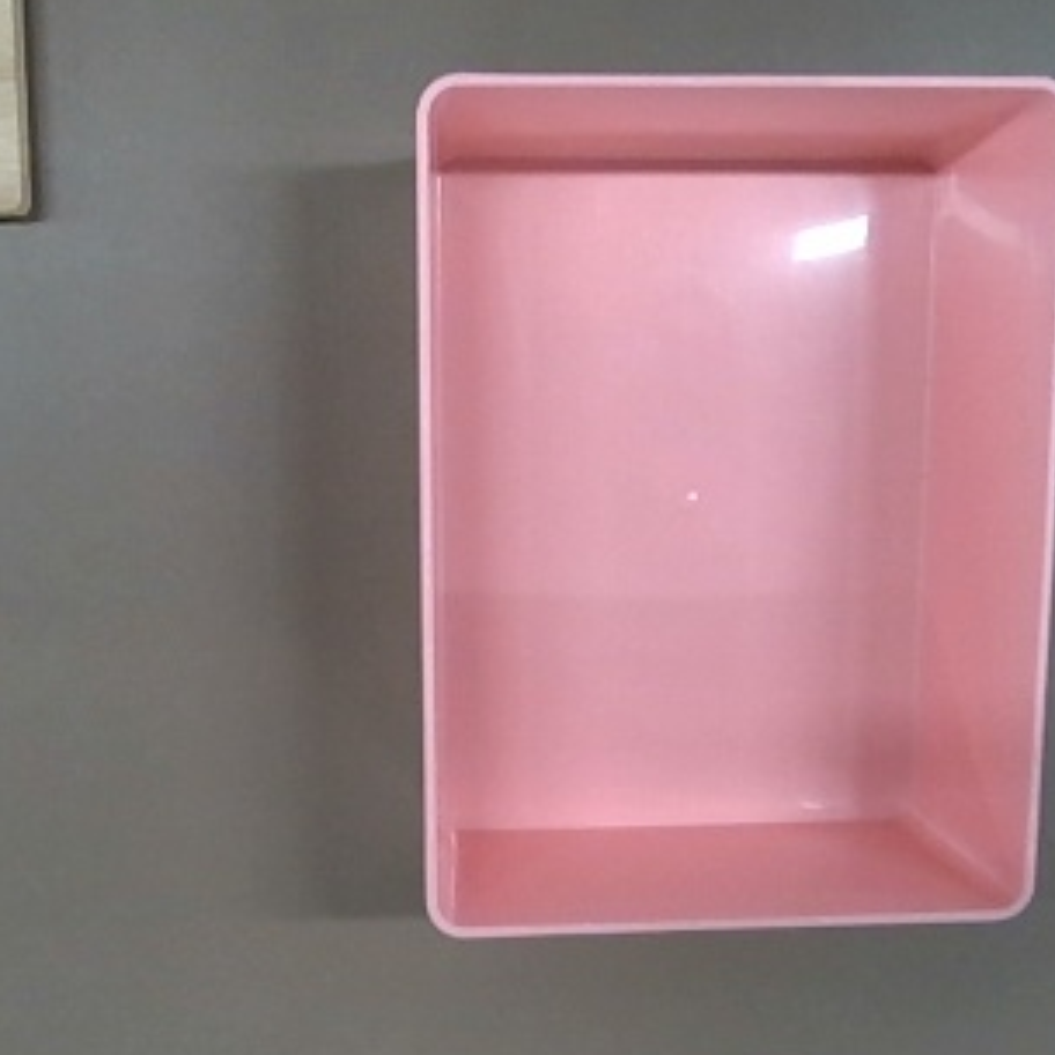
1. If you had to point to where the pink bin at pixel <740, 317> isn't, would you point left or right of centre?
left
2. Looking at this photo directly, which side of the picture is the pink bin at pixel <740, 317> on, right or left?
right
